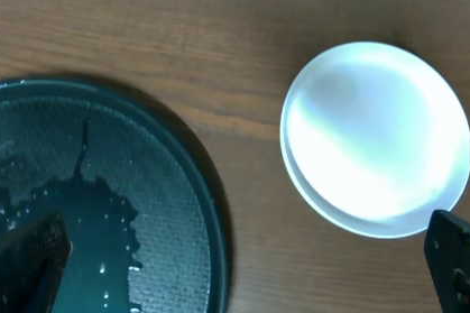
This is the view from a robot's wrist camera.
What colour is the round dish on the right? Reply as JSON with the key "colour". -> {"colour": "white"}
Give the lateral move that would center the gripper on the wet tray seen at (159, 205). Answer in cm. -> Left 7.6 centimetres.
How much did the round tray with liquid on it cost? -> Can't tell from the photo.
Compute the lateral displacement of the spot seen at (377, 138) from the center of the fingertips. Answer in cm. -> Right 13.4 centimetres.
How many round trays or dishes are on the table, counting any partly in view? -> Two.
